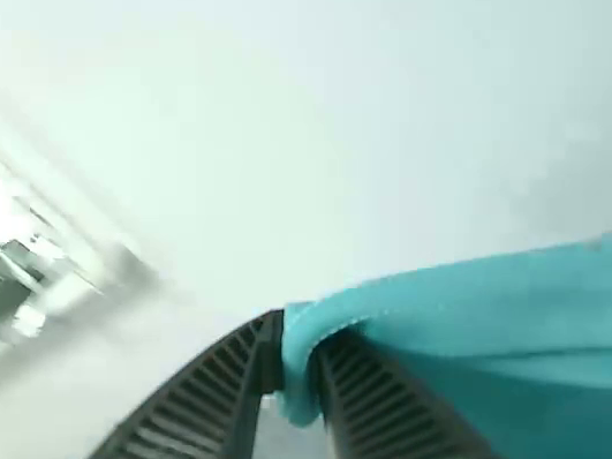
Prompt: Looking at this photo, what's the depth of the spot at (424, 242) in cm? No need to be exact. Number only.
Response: 54

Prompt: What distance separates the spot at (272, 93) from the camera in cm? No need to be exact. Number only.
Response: 48

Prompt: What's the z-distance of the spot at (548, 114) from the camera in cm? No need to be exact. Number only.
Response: 49

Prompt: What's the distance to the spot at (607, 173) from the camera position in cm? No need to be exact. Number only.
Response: 51

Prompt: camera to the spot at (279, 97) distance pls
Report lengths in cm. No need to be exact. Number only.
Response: 48

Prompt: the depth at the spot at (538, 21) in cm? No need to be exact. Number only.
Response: 45

